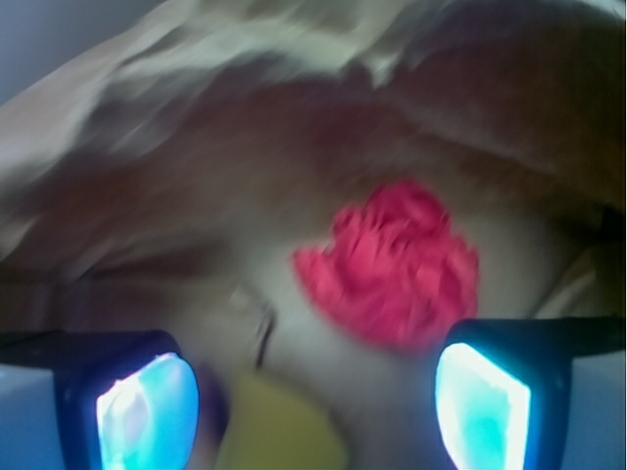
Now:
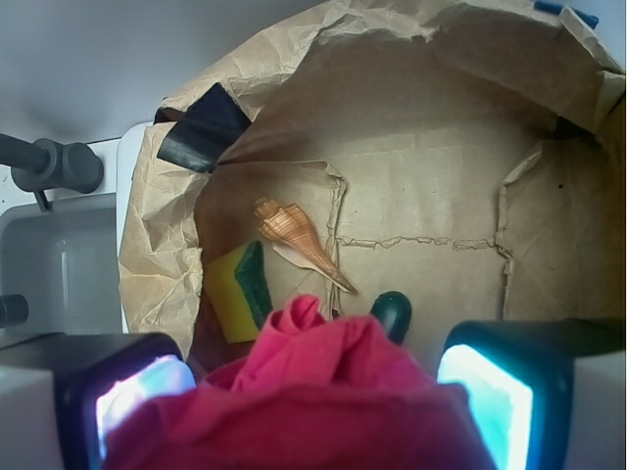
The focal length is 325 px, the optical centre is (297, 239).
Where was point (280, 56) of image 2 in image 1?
[46, 127]
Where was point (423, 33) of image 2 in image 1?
[369, 70]
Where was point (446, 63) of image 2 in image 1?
[422, 127]
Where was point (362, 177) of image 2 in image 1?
[298, 304]
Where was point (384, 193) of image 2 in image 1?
[335, 330]
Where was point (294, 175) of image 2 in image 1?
[195, 299]
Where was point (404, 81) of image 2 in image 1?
[356, 157]
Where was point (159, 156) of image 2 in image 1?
out of view
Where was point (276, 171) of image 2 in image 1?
[169, 292]
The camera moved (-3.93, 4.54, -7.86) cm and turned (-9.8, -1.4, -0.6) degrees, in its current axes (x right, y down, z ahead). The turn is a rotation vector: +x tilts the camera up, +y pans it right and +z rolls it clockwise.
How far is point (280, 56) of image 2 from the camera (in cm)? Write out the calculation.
Same point in image 1: (46, 127)
Lens distortion: too large to triangulate
Estimated depth ≈ 13.3 cm
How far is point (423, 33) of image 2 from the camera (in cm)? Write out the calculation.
Same point in image 1: (369, 70)
Lens distortion: too large to triangulate
Estimated depth ≈ 14.0 cm
